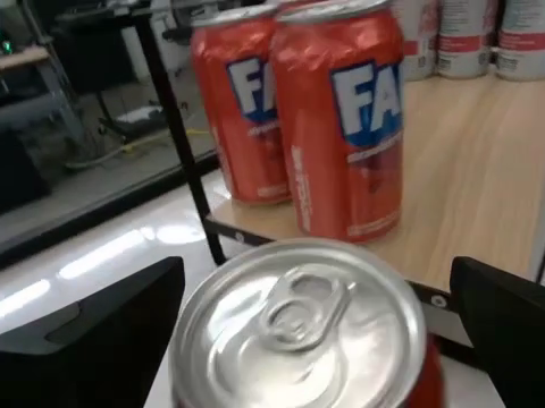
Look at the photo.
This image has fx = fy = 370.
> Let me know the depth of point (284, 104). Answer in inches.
7.0 inches
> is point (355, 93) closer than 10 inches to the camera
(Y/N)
Y
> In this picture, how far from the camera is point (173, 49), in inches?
170.1 inches
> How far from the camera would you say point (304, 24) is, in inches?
6.1 inches
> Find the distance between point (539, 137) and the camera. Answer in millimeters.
287 millimeters
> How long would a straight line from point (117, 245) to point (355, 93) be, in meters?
0.267 meters
